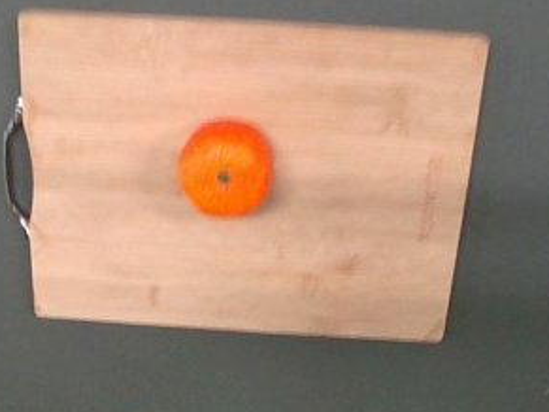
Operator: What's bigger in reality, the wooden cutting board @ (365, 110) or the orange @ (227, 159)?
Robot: The wooden cutting board
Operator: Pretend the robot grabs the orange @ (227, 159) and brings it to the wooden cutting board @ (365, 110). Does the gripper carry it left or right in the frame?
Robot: Right
